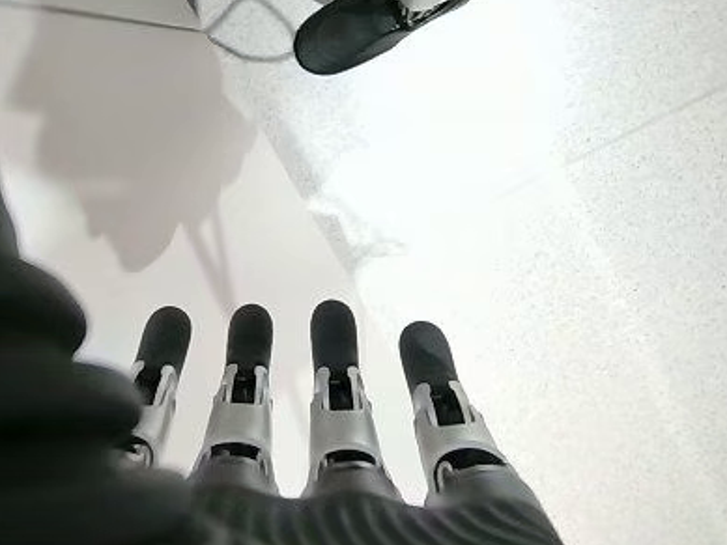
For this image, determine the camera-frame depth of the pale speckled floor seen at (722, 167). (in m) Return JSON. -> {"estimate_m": 0.700}
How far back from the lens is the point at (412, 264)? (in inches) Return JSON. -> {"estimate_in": 28.2}
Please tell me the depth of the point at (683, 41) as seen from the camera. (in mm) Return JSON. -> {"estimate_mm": 650}
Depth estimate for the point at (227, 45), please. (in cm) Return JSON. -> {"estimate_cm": 59.5}
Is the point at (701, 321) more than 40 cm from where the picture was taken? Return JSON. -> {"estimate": true}
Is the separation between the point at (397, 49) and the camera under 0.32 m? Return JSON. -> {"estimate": false}
